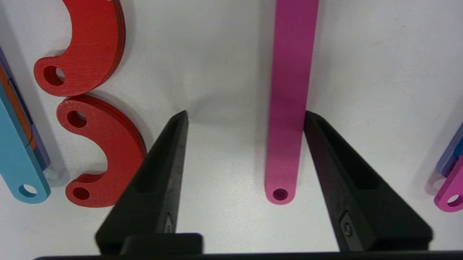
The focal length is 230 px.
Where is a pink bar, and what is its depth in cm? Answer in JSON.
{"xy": [291, 108], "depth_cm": 11.8}
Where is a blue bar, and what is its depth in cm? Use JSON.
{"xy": [18, 159], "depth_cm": 12.4}
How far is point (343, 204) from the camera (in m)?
0.084
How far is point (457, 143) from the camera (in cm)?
13.4
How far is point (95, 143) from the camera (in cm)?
13.4
